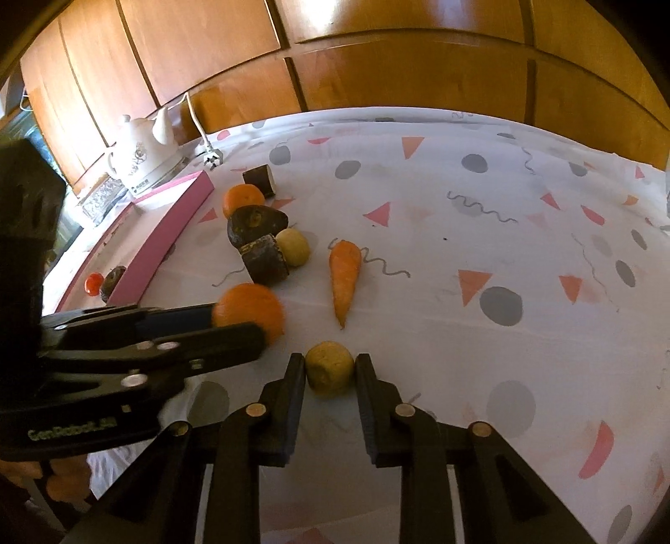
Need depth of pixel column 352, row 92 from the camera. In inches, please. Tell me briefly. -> The range from the camera to pixel column 352, row 92 is 12.9 inches.
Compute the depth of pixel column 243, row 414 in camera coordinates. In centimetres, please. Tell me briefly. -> Seen from the camera, pixel column 243, row 414 lies at a depth of 7.3 centimetres.
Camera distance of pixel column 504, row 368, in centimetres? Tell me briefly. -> The distance from the camera to pixel column 504, row 368 is 10.9 centimetres.
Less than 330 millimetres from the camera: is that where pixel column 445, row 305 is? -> Yes.
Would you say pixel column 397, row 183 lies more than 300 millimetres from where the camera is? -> No.
